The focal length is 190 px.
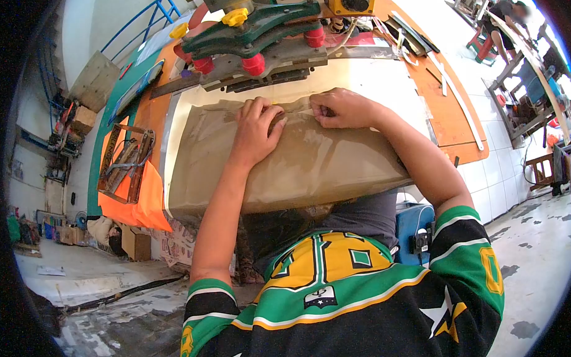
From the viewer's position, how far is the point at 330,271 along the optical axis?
12.37 inches

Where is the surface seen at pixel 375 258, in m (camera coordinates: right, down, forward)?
(0.189, 0.172, 0.345)

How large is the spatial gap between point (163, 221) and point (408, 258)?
33.48 inches

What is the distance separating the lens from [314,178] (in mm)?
386

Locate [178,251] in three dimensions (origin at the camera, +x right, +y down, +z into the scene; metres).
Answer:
(-0.676, 0.460, 0.994)

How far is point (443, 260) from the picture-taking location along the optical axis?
0.194m

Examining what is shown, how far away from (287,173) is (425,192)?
29.2 centimetres

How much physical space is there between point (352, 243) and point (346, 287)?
14.9 centimetres

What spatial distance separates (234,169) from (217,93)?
268mm

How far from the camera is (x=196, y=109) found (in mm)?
473

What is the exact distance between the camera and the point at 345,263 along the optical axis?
326mm

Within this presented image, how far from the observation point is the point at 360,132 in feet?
1.254

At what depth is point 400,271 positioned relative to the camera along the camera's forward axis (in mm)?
239

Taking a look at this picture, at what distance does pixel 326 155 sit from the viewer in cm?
38.7

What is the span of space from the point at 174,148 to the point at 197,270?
0.325 meters

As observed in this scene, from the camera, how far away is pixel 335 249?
14.37 inches

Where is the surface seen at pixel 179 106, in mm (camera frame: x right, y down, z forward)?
(-334, -221, 495)

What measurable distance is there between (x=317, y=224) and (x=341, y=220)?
6.5cm
